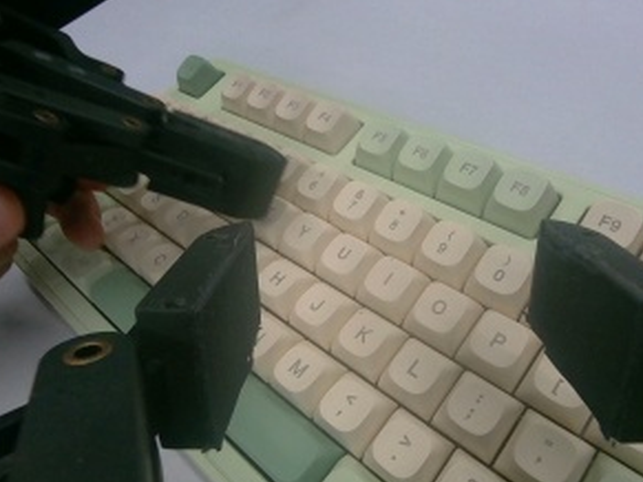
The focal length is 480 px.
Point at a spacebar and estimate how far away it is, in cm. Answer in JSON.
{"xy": [275, 436], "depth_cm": 13.2}
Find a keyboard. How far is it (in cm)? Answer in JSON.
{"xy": [412, 418], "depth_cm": 12.6}
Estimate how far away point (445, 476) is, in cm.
11.5
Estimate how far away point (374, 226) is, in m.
0.159
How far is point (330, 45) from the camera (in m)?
0.298
